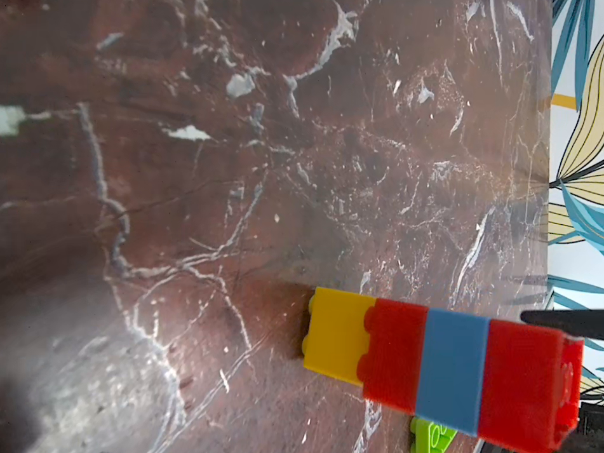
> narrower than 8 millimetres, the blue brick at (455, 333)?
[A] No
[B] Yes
A
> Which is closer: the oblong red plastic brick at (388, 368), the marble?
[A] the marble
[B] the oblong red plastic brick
A
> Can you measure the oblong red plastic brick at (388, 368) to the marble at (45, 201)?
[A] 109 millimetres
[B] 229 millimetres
A
